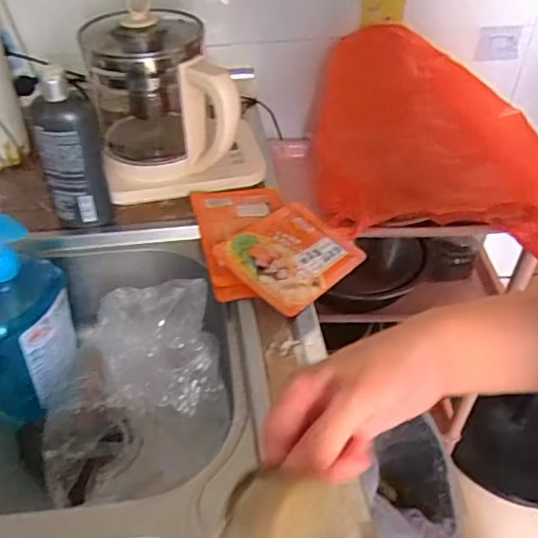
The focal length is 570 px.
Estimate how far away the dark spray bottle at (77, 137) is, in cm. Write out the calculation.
Edges: (52, 64), (85, 228)
True span ~ 19.9 cm
Span in pixels = sqrt((85 - 52)**2 + (228 - 64)**2) = 167 px
Distance = focal length * true span / span in pixels = 570 * 19.9 / 167 = 67.9 cm
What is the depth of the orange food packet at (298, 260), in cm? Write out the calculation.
Edges: (252, 222), (324, 294)
True span ~ 12.0 cm
Span in pixels = sqrt((324 - 252)**2 + (294 - 222)**2) = 102 px
Distance = focal length * true span / span in pixels = 570 * 12.0 / 102 = 67.1 cm
